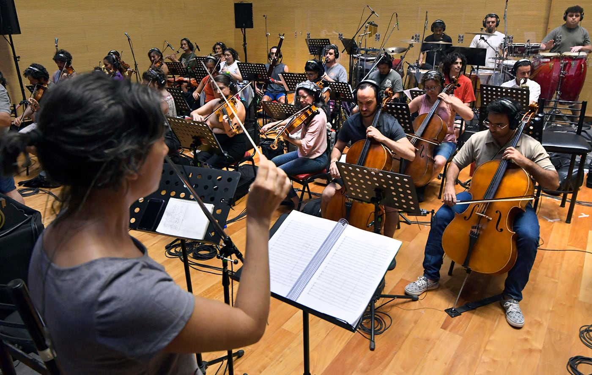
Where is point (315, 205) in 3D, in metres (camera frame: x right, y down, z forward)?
(0.18, 0.17, 3.83)

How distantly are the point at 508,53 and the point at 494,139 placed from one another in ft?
14.0

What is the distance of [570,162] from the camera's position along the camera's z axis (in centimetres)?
398

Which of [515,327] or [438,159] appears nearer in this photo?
[515,327]

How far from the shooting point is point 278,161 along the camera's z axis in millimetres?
4168

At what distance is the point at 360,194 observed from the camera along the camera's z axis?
2.60 metres

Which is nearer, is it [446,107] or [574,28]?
[446,107]

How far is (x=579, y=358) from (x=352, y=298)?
1.72 meters

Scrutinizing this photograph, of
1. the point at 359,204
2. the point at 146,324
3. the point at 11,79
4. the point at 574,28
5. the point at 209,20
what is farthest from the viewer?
the point at 209,20

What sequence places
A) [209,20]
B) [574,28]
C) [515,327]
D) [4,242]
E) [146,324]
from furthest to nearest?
[209,20]
[574,28]
[515,327]
[4,242]
[146,324]

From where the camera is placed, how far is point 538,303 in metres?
2.77

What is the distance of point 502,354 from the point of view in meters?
2.34

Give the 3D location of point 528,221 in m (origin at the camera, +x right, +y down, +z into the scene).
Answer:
(1.52, 0.22, 2.65)

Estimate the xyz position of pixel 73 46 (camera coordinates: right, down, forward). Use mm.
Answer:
(-4749, -3008, 8664)

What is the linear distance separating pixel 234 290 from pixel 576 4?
7863 millimetres

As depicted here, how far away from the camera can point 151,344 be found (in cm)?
72

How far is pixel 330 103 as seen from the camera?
18.7 ft

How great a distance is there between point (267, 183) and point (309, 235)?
790 mm

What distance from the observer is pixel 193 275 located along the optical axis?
3.15 m

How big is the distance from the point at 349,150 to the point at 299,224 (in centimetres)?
174

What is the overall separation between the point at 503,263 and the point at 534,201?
1.48 m

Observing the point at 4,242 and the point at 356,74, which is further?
the point at 356,74

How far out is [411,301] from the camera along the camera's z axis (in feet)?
9.28
